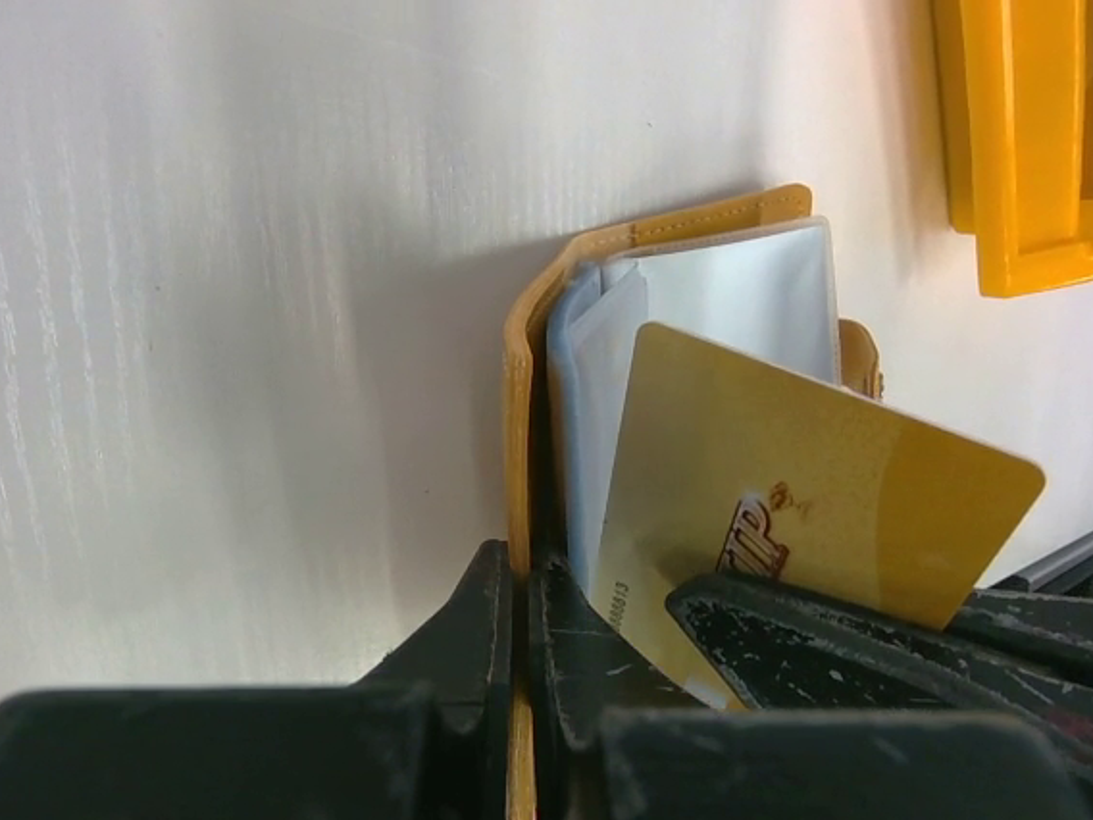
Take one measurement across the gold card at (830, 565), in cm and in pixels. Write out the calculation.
Actual size ≈ 5.4 cm
Opposite edges: (612, 487), (956, 610)
Apparent size = √((956 − 612)² + (610 − 487)²) = 365 px
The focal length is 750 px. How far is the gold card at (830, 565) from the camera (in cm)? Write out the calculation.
Distance from the camera = focal length × actual size / apparent size = 750 × 5.4 / 365 = 11.1 cm
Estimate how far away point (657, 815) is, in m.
0.031
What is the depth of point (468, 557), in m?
0.188
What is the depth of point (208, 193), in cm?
13.1
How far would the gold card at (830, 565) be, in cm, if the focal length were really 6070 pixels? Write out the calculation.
Distance from the camera = focal length × actual size / apparent size = 6070 × 5.4 / 365 = 89.8 cm
